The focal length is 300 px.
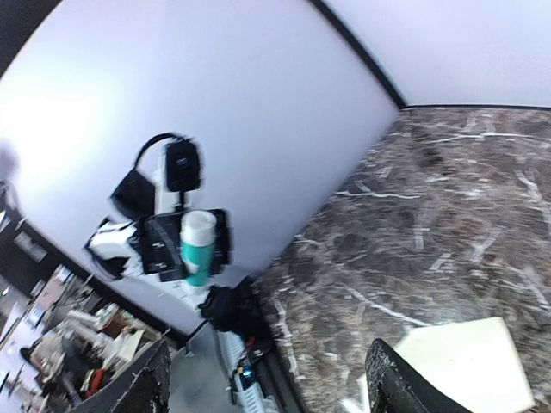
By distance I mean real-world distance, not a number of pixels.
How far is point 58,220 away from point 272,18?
2.624 ft

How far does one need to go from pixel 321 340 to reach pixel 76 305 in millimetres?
894

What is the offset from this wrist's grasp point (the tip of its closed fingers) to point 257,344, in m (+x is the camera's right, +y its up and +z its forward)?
(-0.022, -0.249, 0.507)

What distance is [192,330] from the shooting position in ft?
2.79

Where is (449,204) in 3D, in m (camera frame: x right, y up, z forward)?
(0.334, 0.005, 0.471)

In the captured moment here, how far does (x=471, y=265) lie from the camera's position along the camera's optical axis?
365mm

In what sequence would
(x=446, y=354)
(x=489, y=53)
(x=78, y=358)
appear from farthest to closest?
(x=78, y=358) > (x=489, y=53) > (x=446, y=354)

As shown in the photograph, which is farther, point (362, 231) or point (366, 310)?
point (362, 231)

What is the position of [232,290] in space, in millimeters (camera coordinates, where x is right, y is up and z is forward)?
(-77, -179, 618)

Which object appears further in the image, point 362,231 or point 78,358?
point 78,358

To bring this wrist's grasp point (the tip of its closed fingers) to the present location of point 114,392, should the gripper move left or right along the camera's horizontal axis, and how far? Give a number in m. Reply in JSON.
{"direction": "left", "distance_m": 0.040}

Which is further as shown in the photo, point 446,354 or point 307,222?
point 307,222

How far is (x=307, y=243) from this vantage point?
0.74 m

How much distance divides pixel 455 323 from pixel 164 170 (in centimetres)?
41.1

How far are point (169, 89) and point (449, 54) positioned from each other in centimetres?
68.1

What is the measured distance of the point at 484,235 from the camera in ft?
1.23

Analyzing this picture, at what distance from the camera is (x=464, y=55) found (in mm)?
490

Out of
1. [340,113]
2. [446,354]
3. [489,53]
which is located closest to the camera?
[446,354]

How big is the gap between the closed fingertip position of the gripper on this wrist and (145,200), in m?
0.30

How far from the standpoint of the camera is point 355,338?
1.456 ft

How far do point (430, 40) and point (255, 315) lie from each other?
77.7 centimetres

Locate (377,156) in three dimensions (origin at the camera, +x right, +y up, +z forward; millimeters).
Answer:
(303, 141, 768)

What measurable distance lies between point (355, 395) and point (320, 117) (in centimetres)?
68.3

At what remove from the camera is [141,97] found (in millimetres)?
656

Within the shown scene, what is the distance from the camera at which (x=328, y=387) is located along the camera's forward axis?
0.41 m

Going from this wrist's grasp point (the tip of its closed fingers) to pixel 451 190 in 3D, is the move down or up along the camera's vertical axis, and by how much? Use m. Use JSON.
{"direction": "up", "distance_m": 0.084}

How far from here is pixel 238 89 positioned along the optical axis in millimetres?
717
